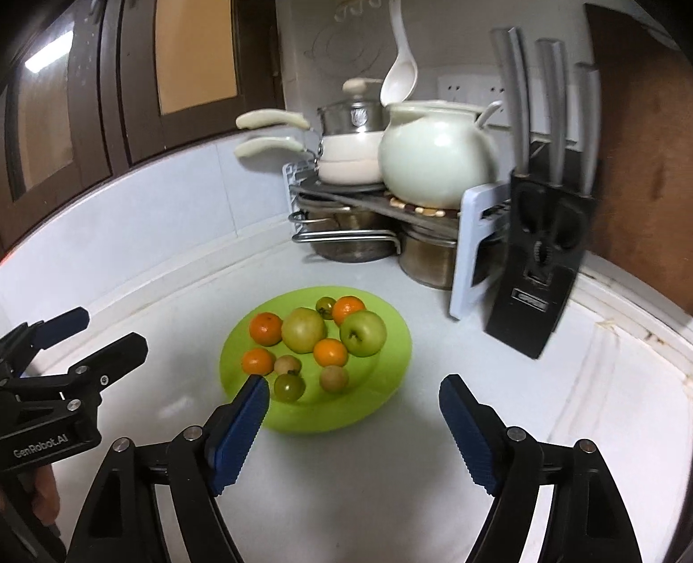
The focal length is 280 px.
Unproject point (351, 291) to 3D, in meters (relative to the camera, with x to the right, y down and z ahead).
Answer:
(0.007, 0.013, 0.379)

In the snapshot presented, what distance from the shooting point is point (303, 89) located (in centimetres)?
47.0

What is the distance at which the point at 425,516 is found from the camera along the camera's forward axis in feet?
0.48

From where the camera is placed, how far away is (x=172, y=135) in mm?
412

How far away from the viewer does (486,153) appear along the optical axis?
25.2 cm

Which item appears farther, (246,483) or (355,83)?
(355,83)

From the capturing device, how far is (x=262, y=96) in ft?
1.60

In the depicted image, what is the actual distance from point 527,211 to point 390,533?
29.3 centimetres

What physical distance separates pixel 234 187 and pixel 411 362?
0.45m

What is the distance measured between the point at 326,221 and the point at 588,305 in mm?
454

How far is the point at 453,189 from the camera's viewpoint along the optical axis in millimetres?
274

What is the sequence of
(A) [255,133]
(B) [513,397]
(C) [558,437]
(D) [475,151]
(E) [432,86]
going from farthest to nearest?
(A) [255,133] > (E) [432,86] > (D) [475,151] > (B) [513,397] > (C) [558,437]

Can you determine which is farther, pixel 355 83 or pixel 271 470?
pixel 355 83

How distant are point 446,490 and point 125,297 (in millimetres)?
580

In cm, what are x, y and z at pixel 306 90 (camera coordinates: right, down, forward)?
(-8.5, -40.1, 47.1)

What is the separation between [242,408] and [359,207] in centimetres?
37.0

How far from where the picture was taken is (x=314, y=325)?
29.4 centimetres

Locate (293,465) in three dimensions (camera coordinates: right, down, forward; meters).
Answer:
(-0.048, 0.159, 0.198)

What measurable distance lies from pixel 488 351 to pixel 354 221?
27.7 cm

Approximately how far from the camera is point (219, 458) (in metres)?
0.06

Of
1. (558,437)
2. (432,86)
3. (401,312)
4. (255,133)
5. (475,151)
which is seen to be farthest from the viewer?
(255,133)

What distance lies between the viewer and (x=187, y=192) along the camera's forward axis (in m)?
0.43

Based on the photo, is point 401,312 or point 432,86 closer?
point 401,312
